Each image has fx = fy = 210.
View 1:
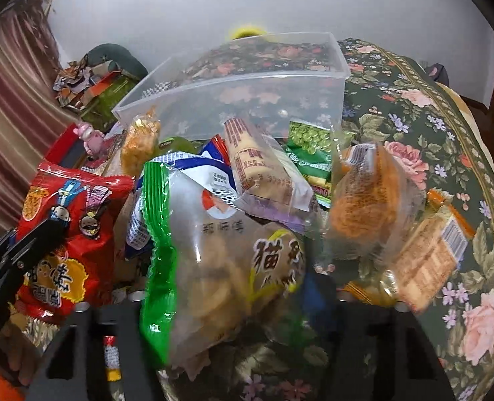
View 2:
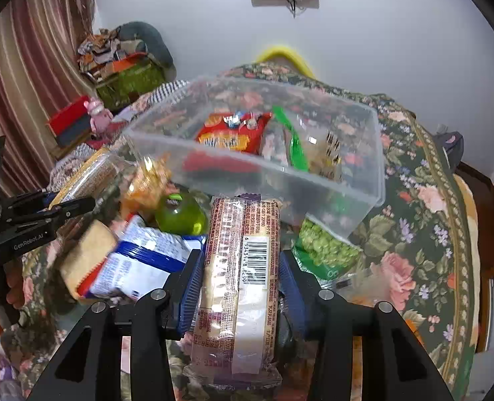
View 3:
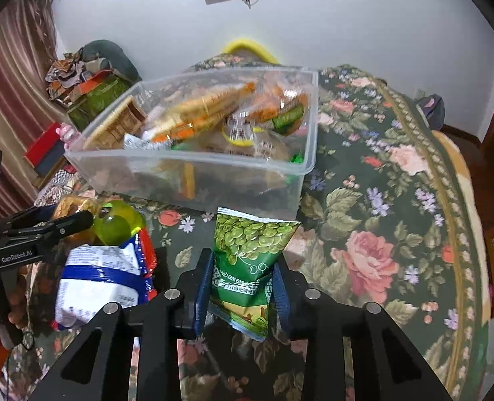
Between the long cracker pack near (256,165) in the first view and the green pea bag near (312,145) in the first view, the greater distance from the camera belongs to the green pea bag.
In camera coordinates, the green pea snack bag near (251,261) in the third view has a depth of 10 cm.
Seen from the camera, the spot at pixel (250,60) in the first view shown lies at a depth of 25 cm.
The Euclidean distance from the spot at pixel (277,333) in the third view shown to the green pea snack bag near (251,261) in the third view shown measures 6 cm.
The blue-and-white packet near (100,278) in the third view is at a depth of 10 cm.
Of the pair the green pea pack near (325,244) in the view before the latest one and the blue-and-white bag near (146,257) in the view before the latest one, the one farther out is the green pea pack.
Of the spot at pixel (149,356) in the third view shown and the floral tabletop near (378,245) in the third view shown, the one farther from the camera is the floral tabletop near (378,245) in the third view shown.
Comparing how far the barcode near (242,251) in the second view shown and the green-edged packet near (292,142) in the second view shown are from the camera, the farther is the green-edged packet.
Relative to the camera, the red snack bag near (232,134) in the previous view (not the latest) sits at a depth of 24 cm.
